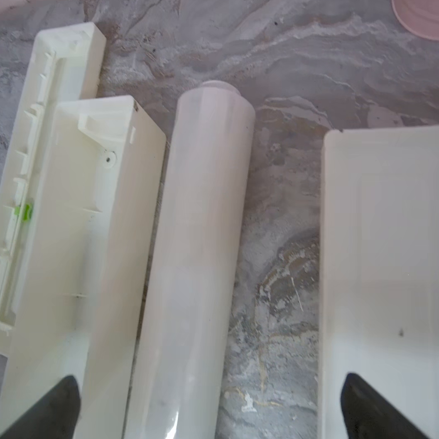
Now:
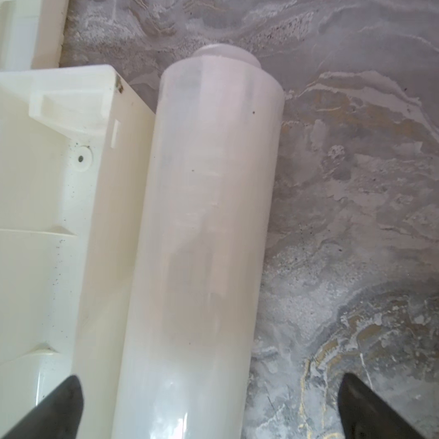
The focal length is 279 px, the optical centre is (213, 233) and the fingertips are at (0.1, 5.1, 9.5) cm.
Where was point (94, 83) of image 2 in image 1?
[120, 107]
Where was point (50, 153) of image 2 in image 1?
[89, 156]
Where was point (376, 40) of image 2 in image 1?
[300, 77]
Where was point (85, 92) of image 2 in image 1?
[114, 113]
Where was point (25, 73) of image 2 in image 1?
[77, 101]
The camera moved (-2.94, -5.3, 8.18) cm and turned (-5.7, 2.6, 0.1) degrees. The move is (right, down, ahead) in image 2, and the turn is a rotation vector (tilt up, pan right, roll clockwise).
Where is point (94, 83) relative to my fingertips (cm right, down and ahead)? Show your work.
Match in image 1: (120, 107)
Lens distortion: small, but non-square pixels can throw off triangulation
Estimated depth ≈ 14.3 cm
Right of the camera ≈ -6.1 cm
Down from the camera ≈ -7.1 cm
From the fingertips = (right, down, depth) − fingertips = (-6.1, -7.1, 14.3) − (0.1, 5.1, 9.5) = (-6.2, -12.2, 4.8) cm
If I closed now, would that point be between the fingertips? no
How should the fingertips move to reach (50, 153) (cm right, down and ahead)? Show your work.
Match in image 1: (89, 156)
Lens distortion: small, but non-square pixels can throw off triangulation
Estimated depth ≈ 21.4 cm
Right of the camera ≈ -12.5 cm
Down from the camera ≈ -5.6 cm
From the fingertips = (right, down, depth) − fingertips = (-12.5, -5.6, 21.4) − (0.1, 5.1, 9.5) = (-12.6, -10.7, 11.9) cm
If I closed now, would that point be between the fingertips? no
